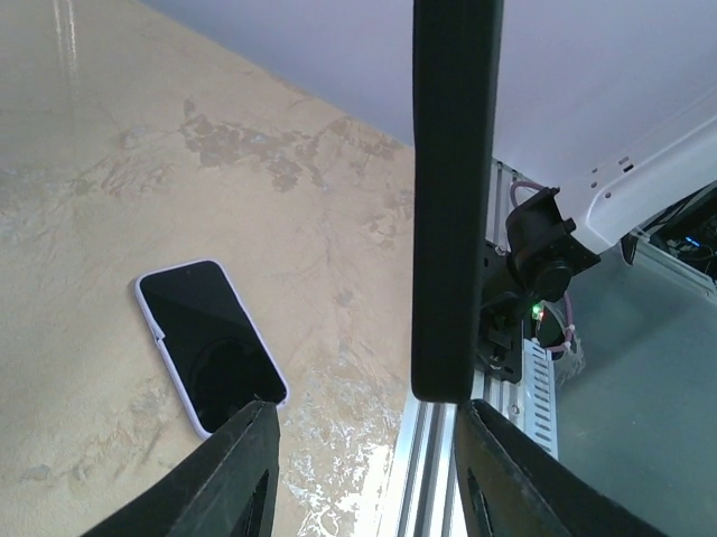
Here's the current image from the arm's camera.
closer one (the surface at (299, 235), the surface at (620, 300)): The surface at (299, 235).
nearer item, the surface at (667, 446) vs the surface at (86, 145): The surface at (86, 145).
the surface at (37, 300) camera distance: 326 mm.
distance the surface at (620, 300) to the surface at (86, 145): 715 mm.
the surface at (668, 309) depth estimate: 689 mm.
camera range to the surface at (503, 82): 651 mm.
